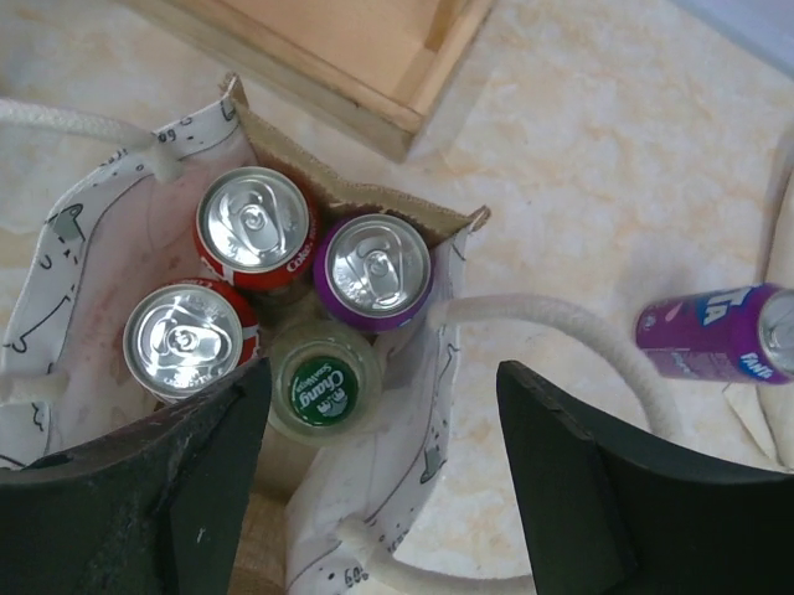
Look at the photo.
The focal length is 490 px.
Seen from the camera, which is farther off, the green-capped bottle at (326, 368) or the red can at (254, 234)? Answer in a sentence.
From the camera's viewpoint, the farther of the green-capped bottle at (326, 368) and the red can at (254, 234) is the red can.
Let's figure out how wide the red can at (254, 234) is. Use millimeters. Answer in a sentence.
From the image, the width of the red can at (254, 234) is estimated at 58mm.
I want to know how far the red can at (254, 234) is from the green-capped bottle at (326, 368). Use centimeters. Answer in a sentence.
Taking depth into account, the red can at (254, 234) and the green-capped bottle at (326, 368) are 8.8cm apart.
